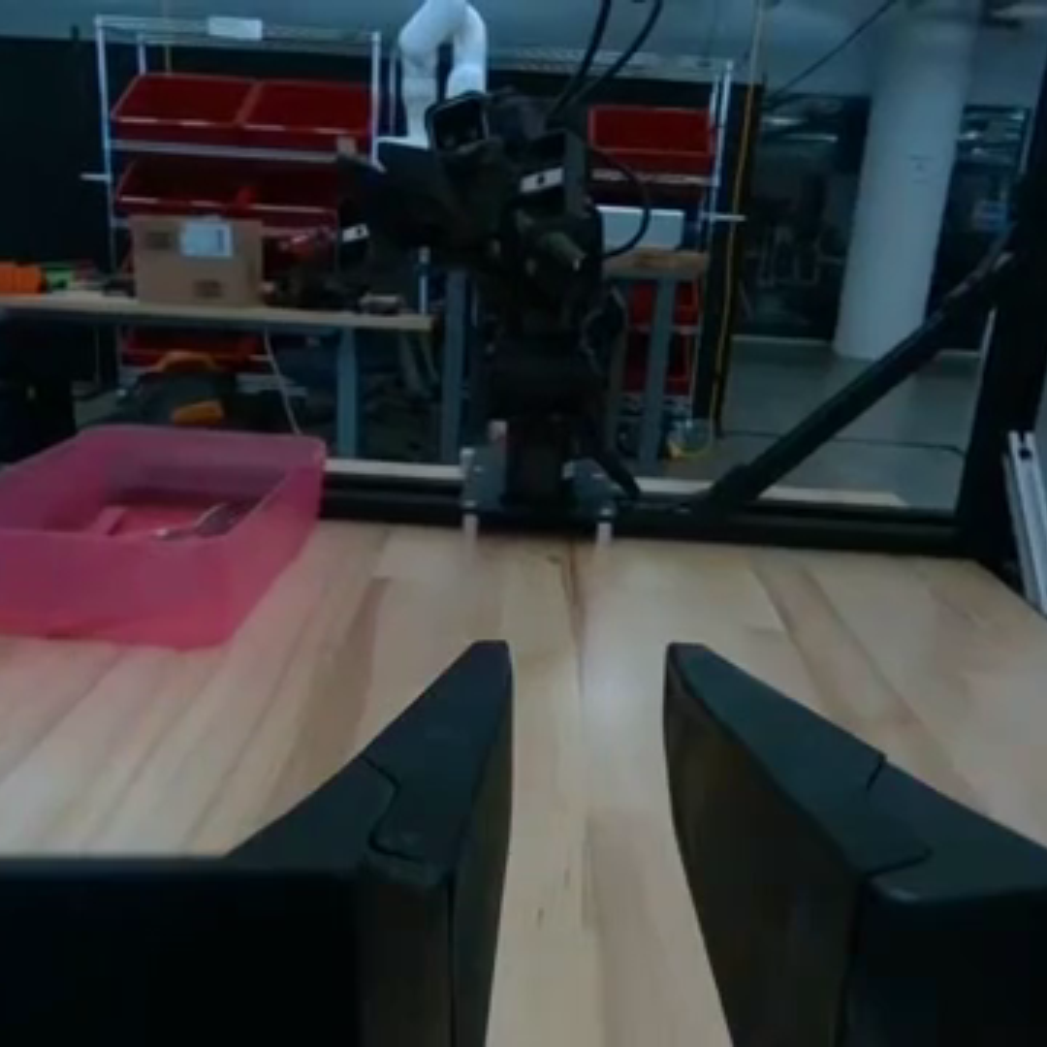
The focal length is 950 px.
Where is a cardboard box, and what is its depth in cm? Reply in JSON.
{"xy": [199, 251], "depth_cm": 262.9}
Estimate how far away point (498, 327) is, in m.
0.697
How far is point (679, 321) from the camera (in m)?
3.520
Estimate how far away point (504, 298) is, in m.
0.658
